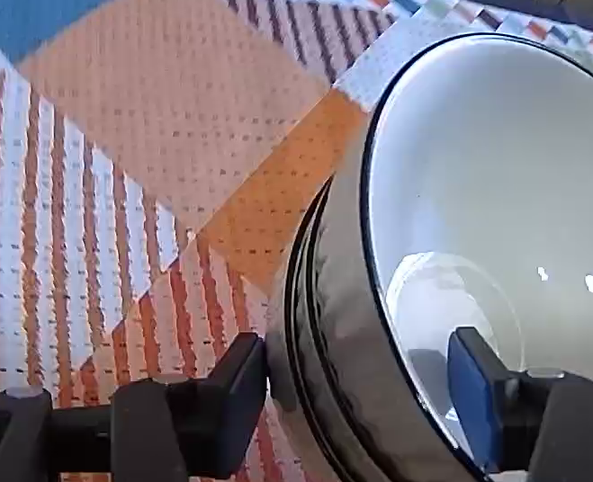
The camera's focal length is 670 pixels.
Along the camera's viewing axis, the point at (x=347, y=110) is 0.352 meters out.
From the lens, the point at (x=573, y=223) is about 0.167 meters away.
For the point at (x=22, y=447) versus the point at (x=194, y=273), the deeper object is the point at (x=194, y=273).
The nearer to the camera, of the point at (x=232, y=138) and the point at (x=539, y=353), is the point at (x=539, y=353).
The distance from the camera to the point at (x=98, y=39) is 0.320 meters.
